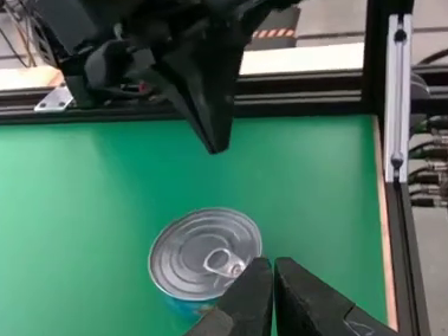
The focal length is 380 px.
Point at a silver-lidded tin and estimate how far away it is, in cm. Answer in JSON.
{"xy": [205, 250], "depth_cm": 28.5}
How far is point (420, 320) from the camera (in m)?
0.252
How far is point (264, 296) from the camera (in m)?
0.079
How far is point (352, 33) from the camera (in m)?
2.397
